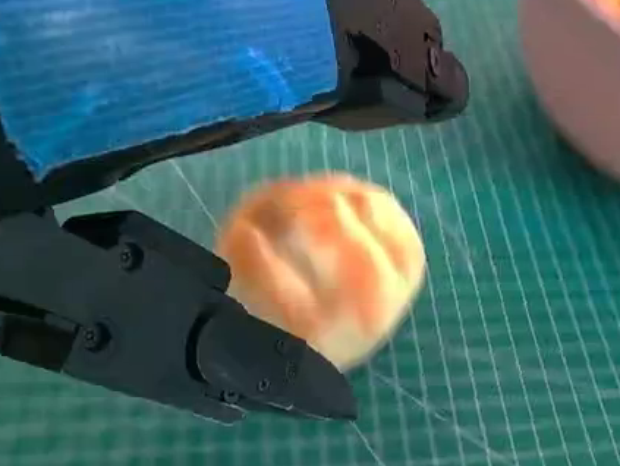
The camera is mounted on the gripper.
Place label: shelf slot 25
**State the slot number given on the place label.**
The slot number is 25.

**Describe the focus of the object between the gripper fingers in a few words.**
Blurry, soft focus

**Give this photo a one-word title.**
Grasping

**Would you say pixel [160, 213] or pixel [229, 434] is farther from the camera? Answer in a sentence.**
That's pixel [160, 213].

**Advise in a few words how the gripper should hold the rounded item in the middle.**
Grip gently, avoid squashing it

